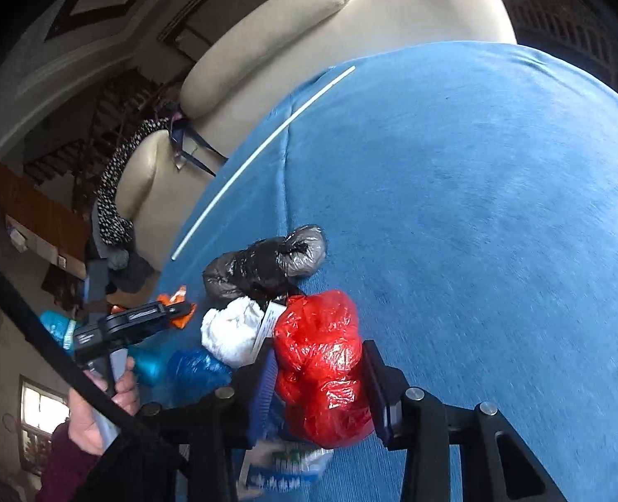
[request] Find the distance between point [444, 364] and the camera.
[reply] 11.3 centimetres.
[request] From where the camera is, is point [369, 463] the more distant one compared to point [164, 158]?
[reply] No.
[request] In this picture, how far from the camera is point [280, 113]?
[reply] 53.3 centimetres.
[request] Say whether point [217, 241] sits closer to the lens than point [471, 134] does.
[reply] No.
